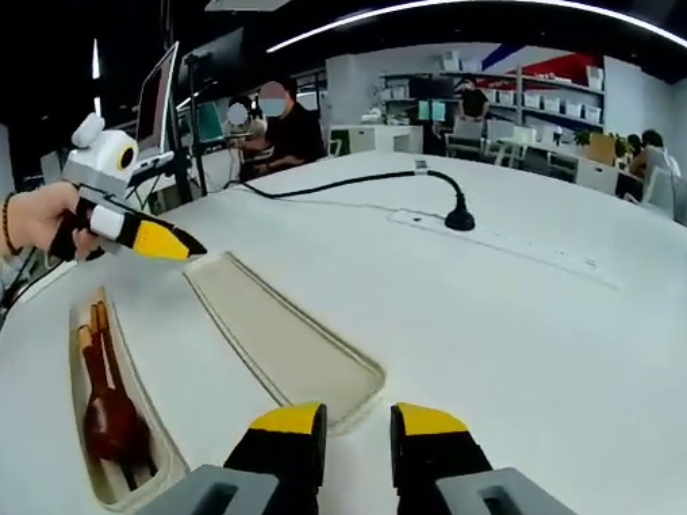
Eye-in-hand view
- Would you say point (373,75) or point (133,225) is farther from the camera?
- point (373,75)
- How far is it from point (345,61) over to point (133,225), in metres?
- around 5.934 metres
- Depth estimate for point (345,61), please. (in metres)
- around 4.685 metres
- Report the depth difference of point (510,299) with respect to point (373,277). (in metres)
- around -0.044 metres
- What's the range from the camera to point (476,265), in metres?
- around 0.246 metres
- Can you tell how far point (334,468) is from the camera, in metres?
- around 0.102 metres
